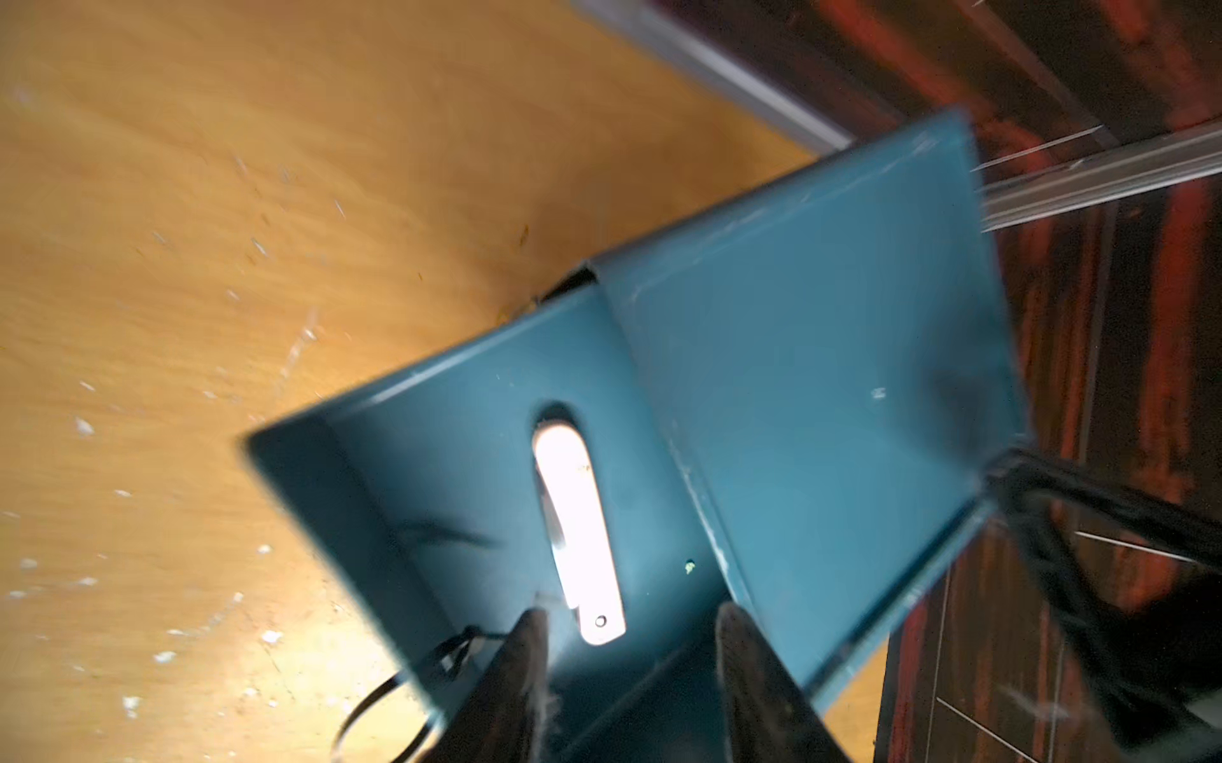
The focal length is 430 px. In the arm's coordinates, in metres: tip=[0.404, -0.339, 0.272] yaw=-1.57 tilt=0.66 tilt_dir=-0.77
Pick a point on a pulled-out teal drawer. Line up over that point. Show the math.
Pulled-out teal drawer: at (463, 463)
Where the gripper would land: (511, 505)
Gap right in the picture ≈ -0.019 m
Gap up in the picture ≈ 0.019 m
Picture right, in the arm's axes = (cos(yaw), sin(yaw)) = (cos(-1.57), sin(-1.57)) = (0.001, -1.000)
Picture up, in the arm's axes = (-sin(yaw), cos(yaw)) = (1.000, 0.001)
Move = gap right * picture right + gap up * picture up = -0.019 * (0.001, -1.000) + 0.019 * (1.000, 0.001) = (0.019, 0.019) m
New position = tip + move = (0.404, -0.339) + (0.019, 0.019) = (0.423, -0.320) m
Distance to move = sqrt(0.019^2 + 0.019^2) = 0.027 m
Lined up already (within 0.02 m)? 0.027 >= 0.02, so no
